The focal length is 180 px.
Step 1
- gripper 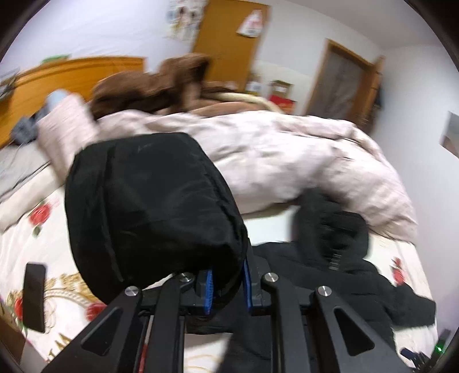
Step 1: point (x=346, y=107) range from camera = 7.2 ft
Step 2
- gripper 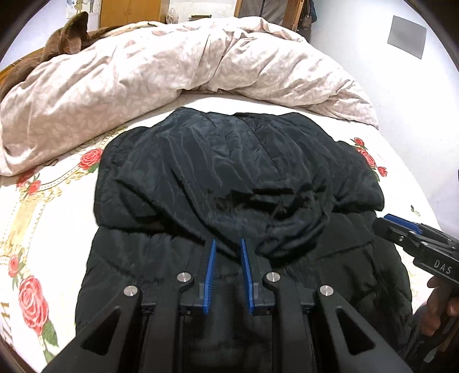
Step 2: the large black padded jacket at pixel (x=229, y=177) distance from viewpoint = 0.6 ft
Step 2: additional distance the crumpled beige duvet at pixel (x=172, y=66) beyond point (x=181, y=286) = 0.9 ft
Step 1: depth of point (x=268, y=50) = 6.4 ft
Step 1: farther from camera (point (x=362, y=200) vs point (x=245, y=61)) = Point (x=245, y=61)
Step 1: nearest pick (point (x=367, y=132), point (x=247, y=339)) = Point (x=247, y=339)
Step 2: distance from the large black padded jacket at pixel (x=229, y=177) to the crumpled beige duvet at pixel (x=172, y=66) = 1.2 ft
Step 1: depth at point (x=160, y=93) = 1.5 ft
